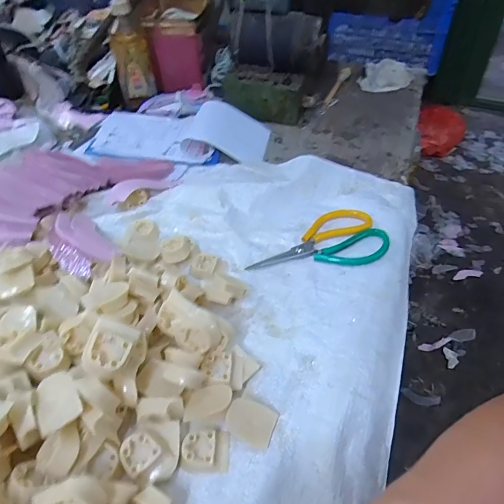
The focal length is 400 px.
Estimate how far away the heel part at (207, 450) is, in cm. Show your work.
Opposite edges: (180, 450), (229, 450)
Real span ~ 4.4 cm
Span in pixels = 229 - 180 = 49 px
Distance = focal length * real span / span in pixels = 400 * 4.4 / 49 = 35.9 cm
